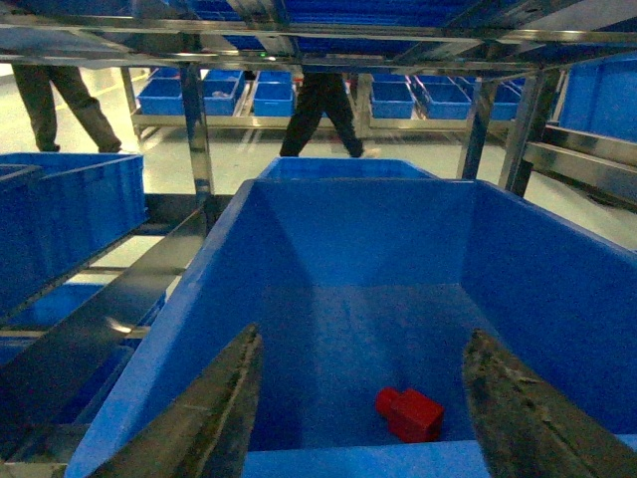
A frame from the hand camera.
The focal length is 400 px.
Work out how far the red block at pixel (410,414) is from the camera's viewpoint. 34.0 centimeters.
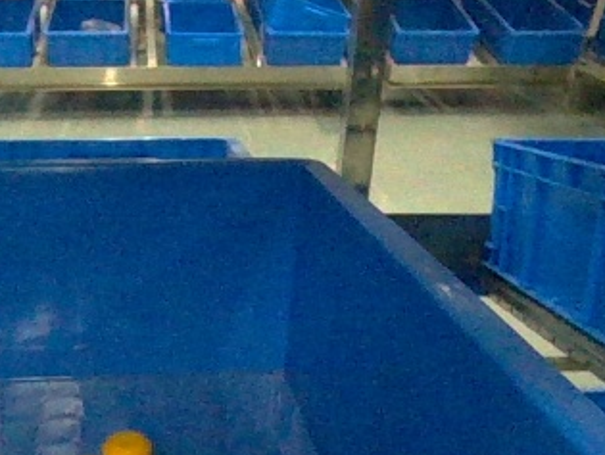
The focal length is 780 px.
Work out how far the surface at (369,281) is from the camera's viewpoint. 40.4 centimeters.
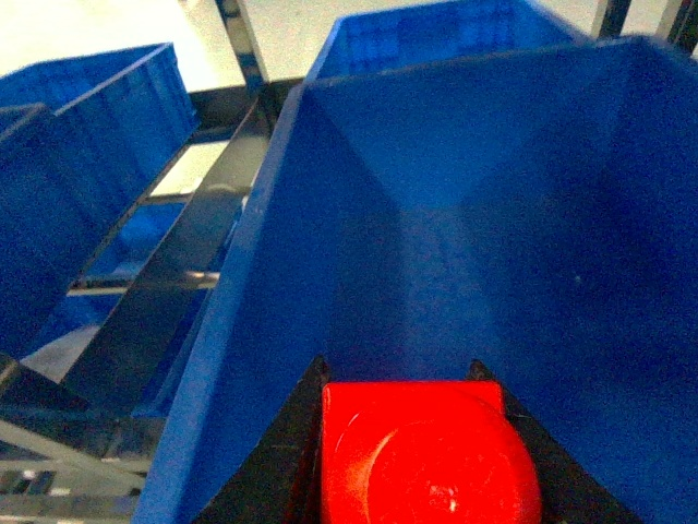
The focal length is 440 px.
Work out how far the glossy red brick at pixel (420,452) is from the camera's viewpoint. 6.3 centimeters.
